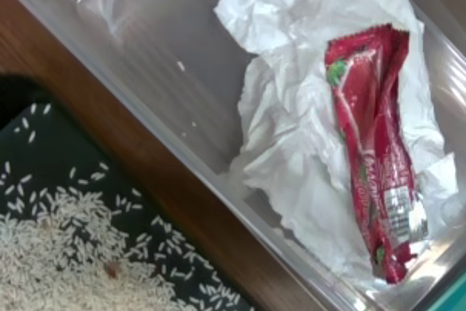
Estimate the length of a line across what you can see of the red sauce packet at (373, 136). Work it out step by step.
Real size ≈ 13.6 cm
Edges: (365, 31), (386, 281)
Size in the image = √((386 − 365)² + (281 − 31)²) = 251 px
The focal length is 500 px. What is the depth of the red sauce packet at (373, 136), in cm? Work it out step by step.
Depth = focal length × real size / size in the image = 500 × 13.6 / 251 = 27.1 cm
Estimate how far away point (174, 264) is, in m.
0.32
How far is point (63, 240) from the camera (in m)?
0.31
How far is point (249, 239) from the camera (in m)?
0.32
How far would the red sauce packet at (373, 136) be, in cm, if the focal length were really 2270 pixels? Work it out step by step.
Depth = focal length × real size / size in the image = 2270 × 13.6 / 251 = 123.0 cm
